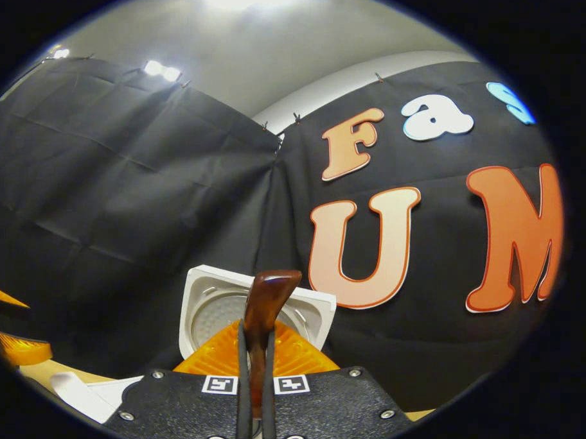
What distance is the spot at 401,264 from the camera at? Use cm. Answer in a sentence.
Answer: The estimated depth of the spot at 401,264 from the camera is 34.4 cm.
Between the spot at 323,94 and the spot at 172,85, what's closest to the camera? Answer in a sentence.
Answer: For the spot at 323,94 versus the spot at 172,85, closer to the camera is the spot at 172,85.
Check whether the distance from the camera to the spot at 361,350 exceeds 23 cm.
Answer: Yes
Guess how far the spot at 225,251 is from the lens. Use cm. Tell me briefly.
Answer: The camera depth at the spot at 225,251 is 76.4 cm.
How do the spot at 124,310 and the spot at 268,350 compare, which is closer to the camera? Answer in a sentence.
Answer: Out of the spot at 124,310 and the spot at 268,350, closest to the camera is the spot at 268,350.
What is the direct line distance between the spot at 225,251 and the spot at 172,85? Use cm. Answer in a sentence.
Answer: In the real scene, the spot at 225,251 and the spot at 172,85 are separated by 97.5 cm, point to point.
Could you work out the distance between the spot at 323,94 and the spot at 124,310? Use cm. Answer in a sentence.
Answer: The actual distance between the spot at 323,94 and the spot at 124,310 is close to 214.6 cm.
